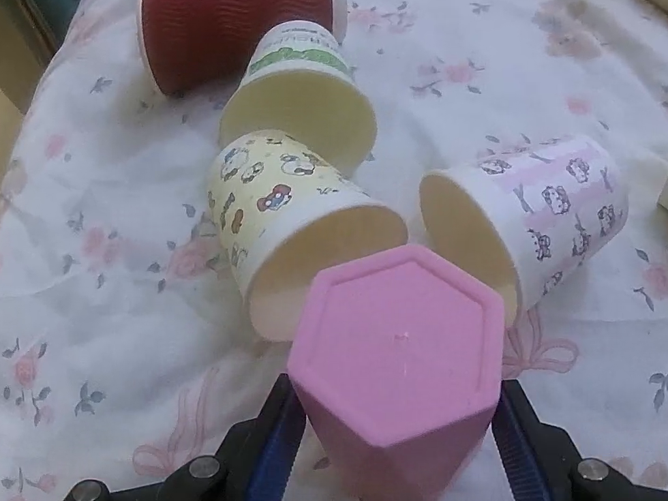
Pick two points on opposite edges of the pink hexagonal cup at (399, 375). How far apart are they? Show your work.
True size ≈ 4.7 cm
Opposite edges: (294, 343), (496, 405)
Apparent size = √((496 − 294)² + (405 − 343)²) = 211 px
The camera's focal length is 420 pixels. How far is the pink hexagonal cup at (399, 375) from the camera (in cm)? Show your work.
Depth = focal length × true size ÷ apparent size = 420 × 4.7 ÷ 211 = 9.4 cm
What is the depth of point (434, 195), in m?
0.165
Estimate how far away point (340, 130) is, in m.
0.181
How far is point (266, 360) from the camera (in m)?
0.179
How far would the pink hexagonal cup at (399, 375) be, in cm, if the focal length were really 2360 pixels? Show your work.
Depth = focal length × true size ÷ apparent size = 2360 × 4.7 ÷ 211 = 52.6 cm
